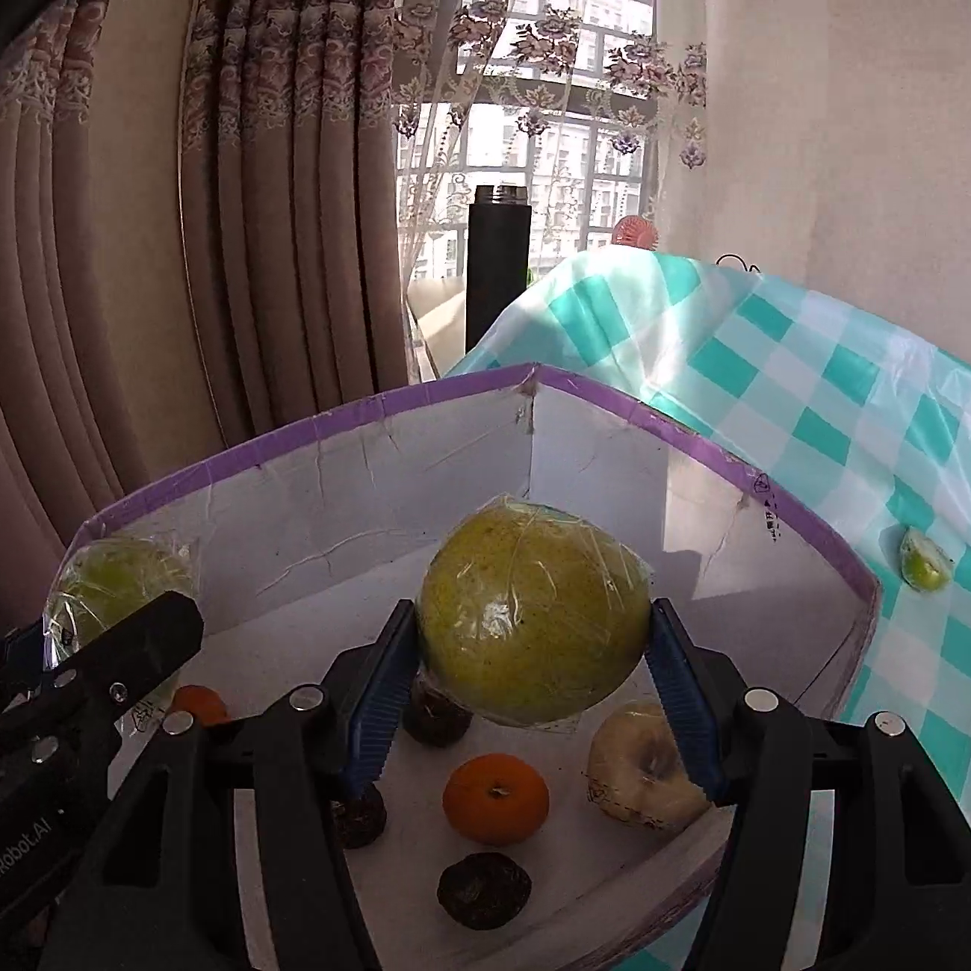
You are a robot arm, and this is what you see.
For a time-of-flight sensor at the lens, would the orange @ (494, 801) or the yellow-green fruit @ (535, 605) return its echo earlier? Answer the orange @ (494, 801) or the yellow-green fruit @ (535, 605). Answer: the yellow-green fruit
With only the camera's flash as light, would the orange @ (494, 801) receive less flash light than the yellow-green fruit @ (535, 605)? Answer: yes
